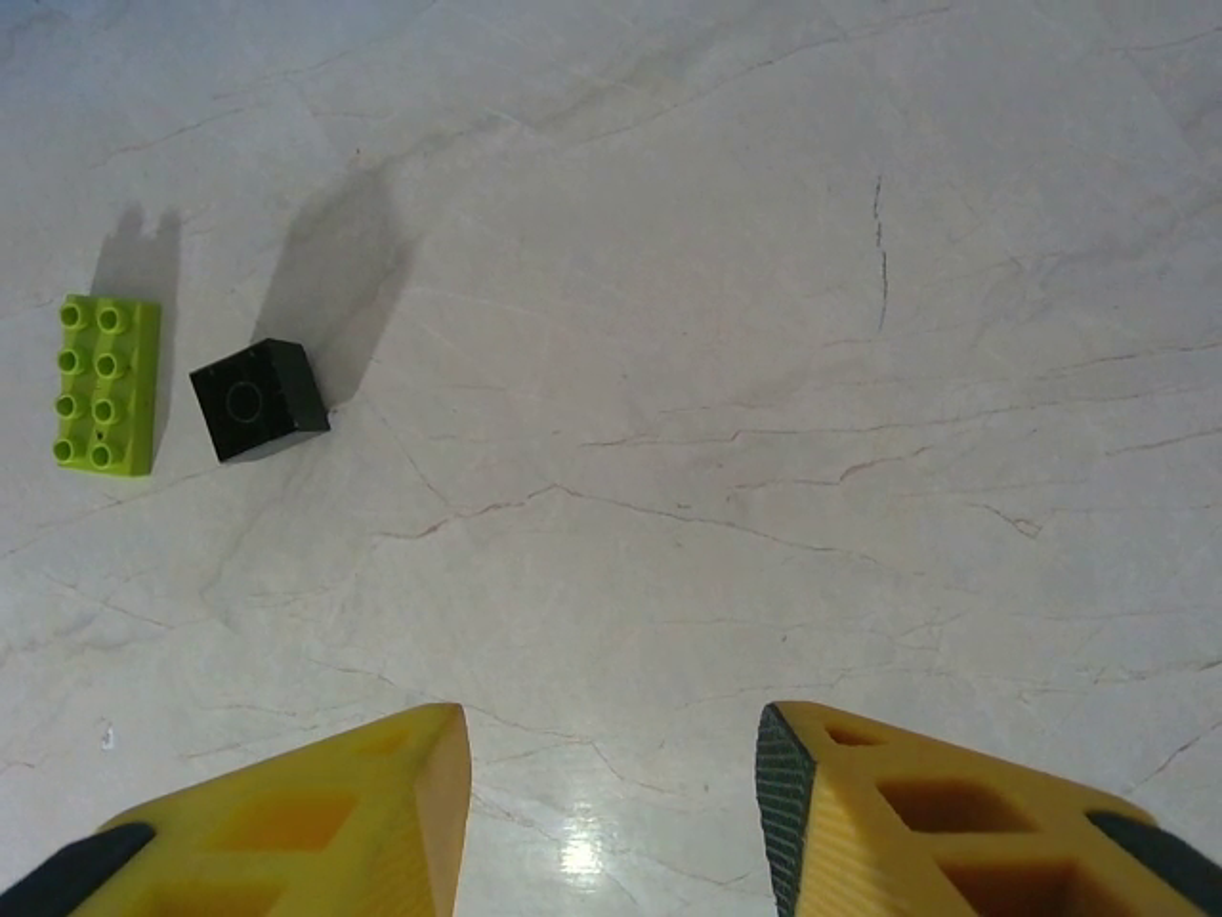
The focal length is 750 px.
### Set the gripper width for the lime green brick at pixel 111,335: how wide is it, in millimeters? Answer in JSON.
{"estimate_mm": 33}

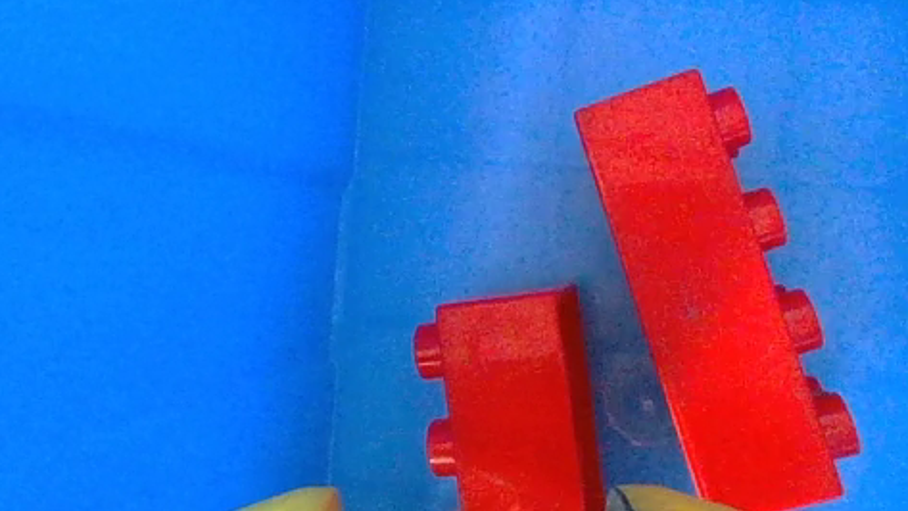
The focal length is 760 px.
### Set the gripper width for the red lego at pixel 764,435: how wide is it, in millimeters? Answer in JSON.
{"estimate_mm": 19}

